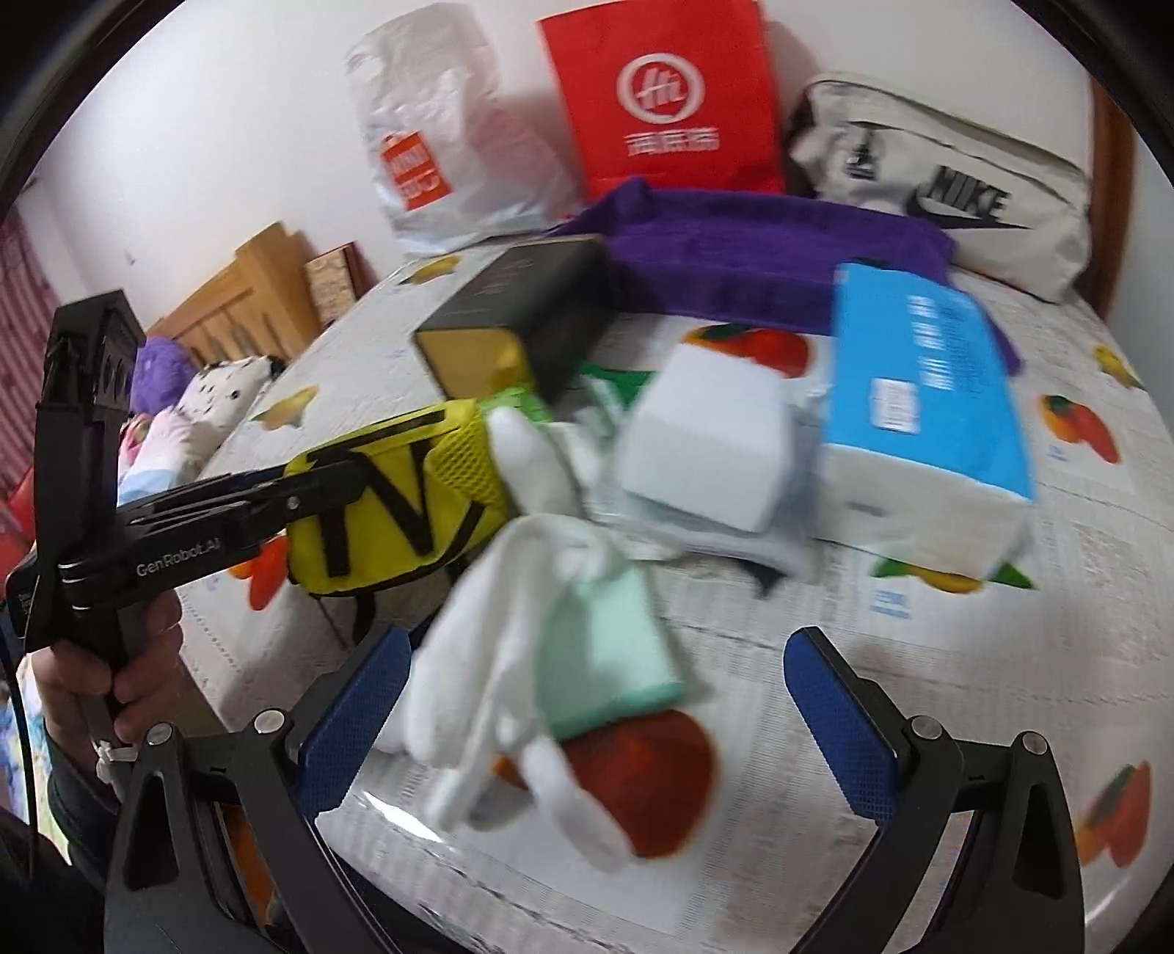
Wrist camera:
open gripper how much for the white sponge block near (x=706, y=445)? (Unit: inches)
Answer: 2.0 in.
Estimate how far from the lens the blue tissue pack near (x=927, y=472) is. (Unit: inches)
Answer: 4.7 in.
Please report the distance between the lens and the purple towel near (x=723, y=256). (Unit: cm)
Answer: 33.3 cm.
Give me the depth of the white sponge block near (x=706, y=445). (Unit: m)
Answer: 0.134 m.
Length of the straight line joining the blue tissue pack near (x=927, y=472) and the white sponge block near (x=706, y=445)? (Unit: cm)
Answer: 7.6 cm.
